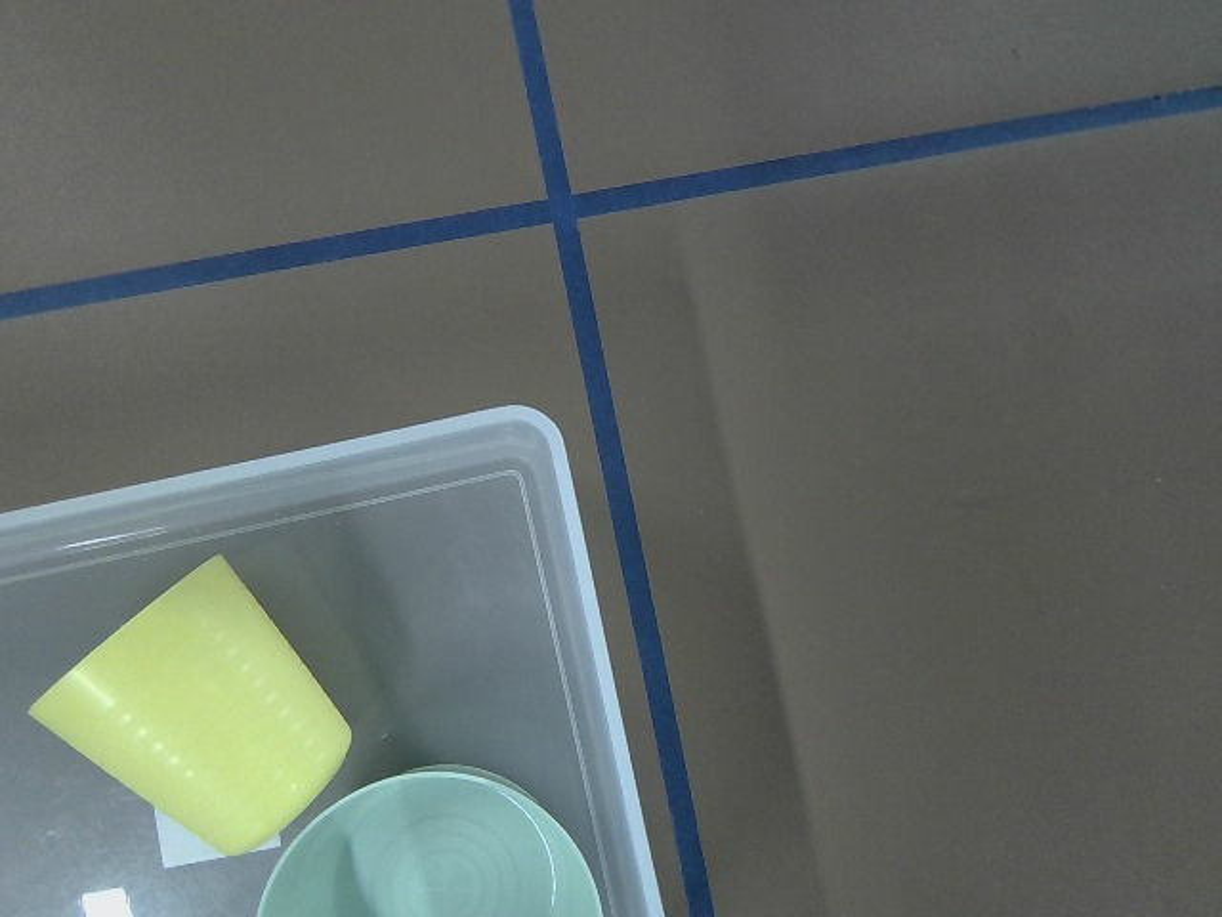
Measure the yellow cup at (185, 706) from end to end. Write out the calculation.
Actual span ≈ 8.7 cm
Endpoints: (120, 628), (284, 824)
Apparent span = sqrt((284 - 120)^2 + (824 - 628)^2) = 256 px
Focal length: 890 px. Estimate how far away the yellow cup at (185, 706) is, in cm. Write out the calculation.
Distance from the camera = focal length * actual span / apparent span = 890 * 8.7 / 256 = 30.2 cm
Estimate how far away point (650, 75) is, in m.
0.368
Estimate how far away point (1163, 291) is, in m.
0.384
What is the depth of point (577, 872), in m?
0.325
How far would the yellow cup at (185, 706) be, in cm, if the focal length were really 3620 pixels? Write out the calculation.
Distance from the camera = focal length * actual span / apparent span = 3620 * 8.7 / 256 = 123.0 cm
